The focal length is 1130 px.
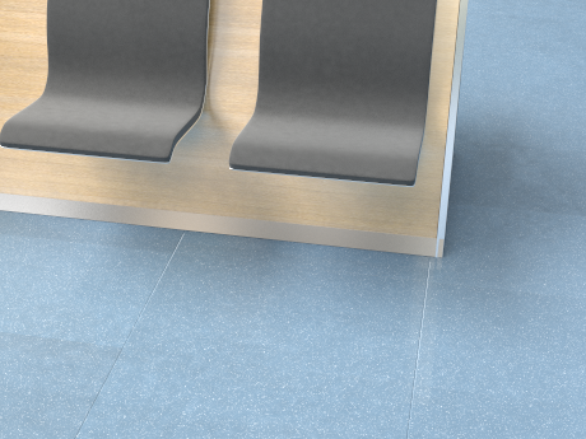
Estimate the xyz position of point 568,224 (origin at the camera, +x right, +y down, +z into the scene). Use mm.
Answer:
(843, 14, 3526)

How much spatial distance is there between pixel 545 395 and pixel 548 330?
11.3 inches

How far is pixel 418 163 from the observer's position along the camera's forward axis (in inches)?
118

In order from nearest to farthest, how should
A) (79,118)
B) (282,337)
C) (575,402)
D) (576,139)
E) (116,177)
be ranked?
(575,402), (282,337), (79,118), (116,177), (576,139)

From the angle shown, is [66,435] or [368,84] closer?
[66,435]

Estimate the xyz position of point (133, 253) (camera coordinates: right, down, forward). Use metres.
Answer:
(-0.47, 0.10, 3.30)

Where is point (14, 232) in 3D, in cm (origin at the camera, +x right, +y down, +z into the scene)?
(-85, 4, 340)

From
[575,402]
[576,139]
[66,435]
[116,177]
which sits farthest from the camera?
[576,139]

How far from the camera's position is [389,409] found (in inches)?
106

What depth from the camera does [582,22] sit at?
5.24 meters

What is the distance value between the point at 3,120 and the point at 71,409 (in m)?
1.18

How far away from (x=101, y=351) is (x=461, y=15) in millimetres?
1378

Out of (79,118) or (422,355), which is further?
(79,118)

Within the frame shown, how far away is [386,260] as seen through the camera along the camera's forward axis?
3307 mm

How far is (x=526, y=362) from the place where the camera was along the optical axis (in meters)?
2.89

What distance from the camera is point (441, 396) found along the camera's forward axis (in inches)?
108

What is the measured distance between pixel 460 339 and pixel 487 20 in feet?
8.59

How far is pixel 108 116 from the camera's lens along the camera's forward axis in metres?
3.19

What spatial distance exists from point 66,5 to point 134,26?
217 mm

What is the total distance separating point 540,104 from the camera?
14.3 feet

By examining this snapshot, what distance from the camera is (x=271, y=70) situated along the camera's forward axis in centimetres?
328

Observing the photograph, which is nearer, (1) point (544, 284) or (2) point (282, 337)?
(2) point (282, 337)

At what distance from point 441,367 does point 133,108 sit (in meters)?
1.16
